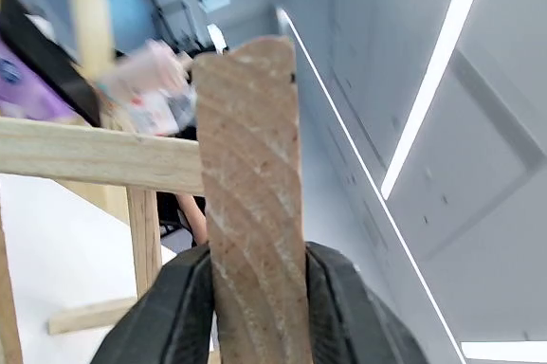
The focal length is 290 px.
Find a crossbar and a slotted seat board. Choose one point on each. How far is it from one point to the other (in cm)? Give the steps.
Crossbar: pixel (63, 148), depth ≈ 10.8 cm
Slotted seat board: pixel (249, 164), depth ≈ 8.0 cm
Gap in the image plane ≈ 7.2 cm
Depth gap = 10.8 − 8.0 = 2.8 cm
Total distance = √(gap in the image plane² + depth gap²) = √(7.2² + 2.8²) = 7.7 cm
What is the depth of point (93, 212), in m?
0.448
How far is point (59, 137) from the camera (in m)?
0.108
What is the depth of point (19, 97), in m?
0.350
